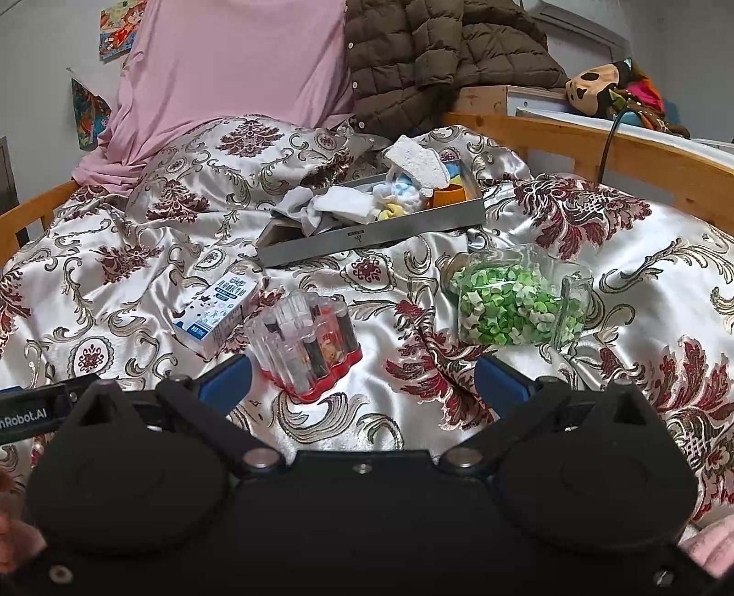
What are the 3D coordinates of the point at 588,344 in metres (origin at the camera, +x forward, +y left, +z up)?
(0.284, -0.203, -0.050)

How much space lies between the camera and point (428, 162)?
49.4 centimetres

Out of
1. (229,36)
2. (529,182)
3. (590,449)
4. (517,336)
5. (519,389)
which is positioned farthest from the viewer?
(229,36)

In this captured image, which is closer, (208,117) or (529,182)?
(529,182)

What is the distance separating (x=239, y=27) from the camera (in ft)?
2.94

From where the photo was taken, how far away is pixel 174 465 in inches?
1.93

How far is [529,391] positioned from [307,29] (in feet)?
4.41

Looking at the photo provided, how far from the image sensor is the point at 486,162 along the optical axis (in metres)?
0.62

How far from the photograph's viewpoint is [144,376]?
0.37 meters

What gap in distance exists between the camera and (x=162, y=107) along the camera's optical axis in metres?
0.90

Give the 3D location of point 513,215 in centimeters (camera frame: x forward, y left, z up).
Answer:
(45.7, -19.5, 11.0)

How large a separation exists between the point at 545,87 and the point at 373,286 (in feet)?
2.71

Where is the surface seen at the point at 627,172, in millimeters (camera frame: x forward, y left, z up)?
(390, -373, 179)

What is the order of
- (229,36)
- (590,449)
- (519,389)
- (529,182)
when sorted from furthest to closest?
1. (229,36)
2. (529,182)
3. (519,389)
4. (590,449)

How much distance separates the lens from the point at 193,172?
0.80 metres

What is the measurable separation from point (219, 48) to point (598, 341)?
4.418 ft

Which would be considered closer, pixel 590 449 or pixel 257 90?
pixel 590 449

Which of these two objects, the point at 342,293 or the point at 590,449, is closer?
the point at 590,449

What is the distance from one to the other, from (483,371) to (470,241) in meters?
0.37

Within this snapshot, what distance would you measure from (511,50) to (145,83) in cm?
120.4

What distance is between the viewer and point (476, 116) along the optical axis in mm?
695

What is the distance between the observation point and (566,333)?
0.30 metres

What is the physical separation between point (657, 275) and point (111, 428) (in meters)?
0.39
